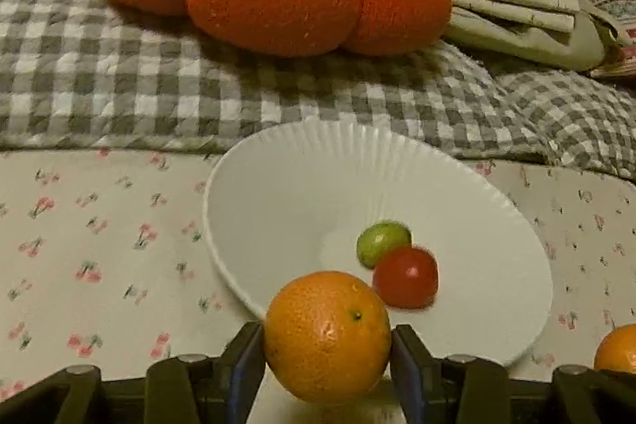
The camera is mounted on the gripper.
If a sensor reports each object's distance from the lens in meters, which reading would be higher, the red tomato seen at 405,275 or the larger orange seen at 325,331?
the red tomato
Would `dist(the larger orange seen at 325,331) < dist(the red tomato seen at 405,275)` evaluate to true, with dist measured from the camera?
yes
